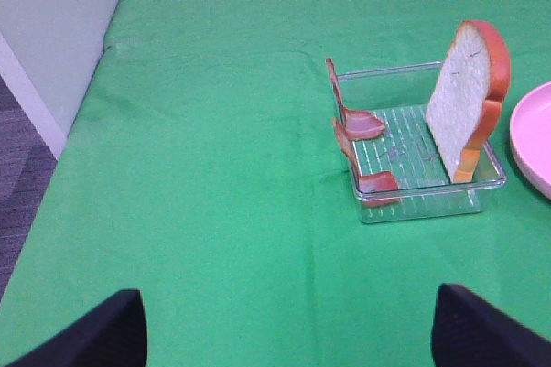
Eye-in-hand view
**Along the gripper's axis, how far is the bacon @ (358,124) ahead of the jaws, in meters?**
about 0.424 m

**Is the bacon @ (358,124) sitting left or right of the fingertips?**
right

